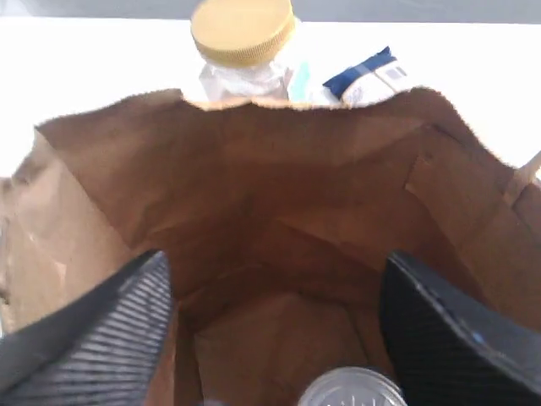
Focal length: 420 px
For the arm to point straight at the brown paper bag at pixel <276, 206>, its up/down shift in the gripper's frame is 0.03 m down.
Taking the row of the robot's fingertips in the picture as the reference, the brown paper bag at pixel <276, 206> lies above it.
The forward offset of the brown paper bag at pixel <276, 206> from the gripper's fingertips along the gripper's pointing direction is 0.15 m.
